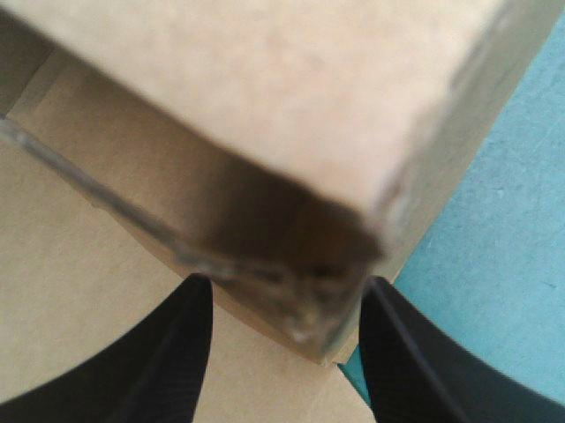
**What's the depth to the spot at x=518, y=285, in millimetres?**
I'd estimate 211 mm.

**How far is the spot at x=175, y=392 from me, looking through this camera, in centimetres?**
That's 8.6 cm.

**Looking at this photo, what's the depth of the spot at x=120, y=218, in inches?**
Estimated at 10.5 in.

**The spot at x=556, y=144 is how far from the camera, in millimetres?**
That's 220 mm.

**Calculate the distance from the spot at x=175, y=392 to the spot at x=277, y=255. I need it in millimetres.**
Approximately 155 mm.

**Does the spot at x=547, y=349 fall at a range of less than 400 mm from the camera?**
yes

